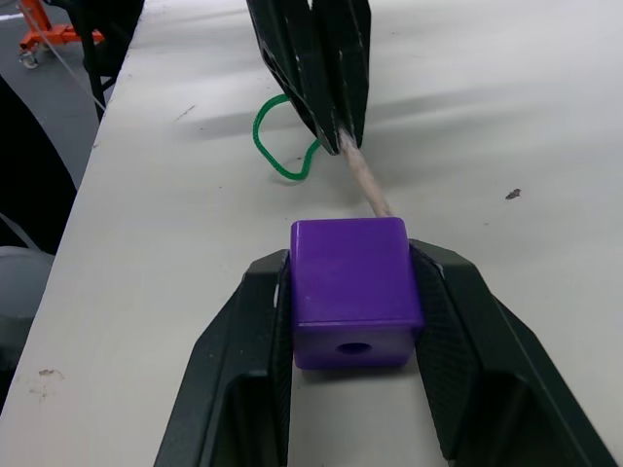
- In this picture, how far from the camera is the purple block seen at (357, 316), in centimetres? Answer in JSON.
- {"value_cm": 7.8}
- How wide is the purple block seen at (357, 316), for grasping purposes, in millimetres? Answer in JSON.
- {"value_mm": 26}
